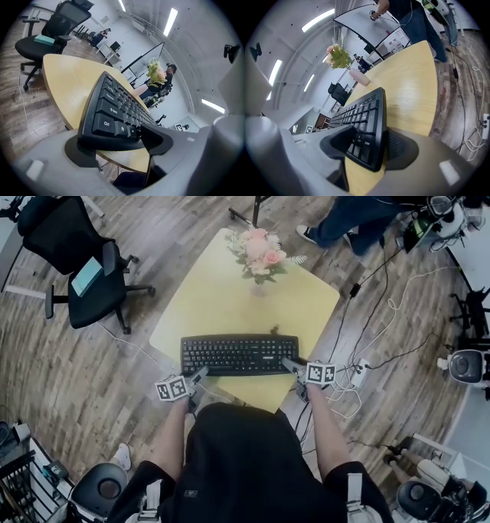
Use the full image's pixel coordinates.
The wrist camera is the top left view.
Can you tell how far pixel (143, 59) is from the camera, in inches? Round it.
41 in
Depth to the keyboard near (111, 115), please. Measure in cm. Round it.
8 cm
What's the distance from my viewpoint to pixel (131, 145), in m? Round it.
0.08 m
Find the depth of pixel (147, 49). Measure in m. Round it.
2.50 m
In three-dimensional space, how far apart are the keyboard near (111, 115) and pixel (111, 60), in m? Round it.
4.03 m
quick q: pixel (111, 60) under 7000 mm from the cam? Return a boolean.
true
